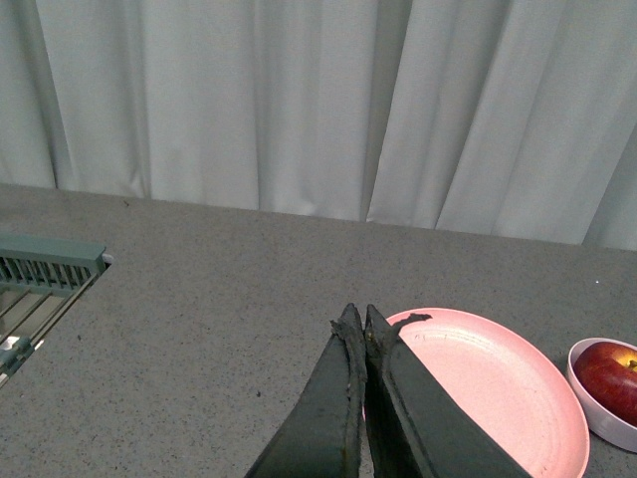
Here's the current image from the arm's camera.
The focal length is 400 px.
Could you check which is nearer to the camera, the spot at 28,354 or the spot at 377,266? spot at 28,354
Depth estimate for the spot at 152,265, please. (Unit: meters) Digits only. 0.584
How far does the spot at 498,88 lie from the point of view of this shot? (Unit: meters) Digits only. 0.573
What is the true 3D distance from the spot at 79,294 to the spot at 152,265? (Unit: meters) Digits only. 0.106
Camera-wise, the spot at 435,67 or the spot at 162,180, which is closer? spot at 435,67
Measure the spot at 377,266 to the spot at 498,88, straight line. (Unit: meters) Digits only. 0.314
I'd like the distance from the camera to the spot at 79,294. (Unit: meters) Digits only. 0.557
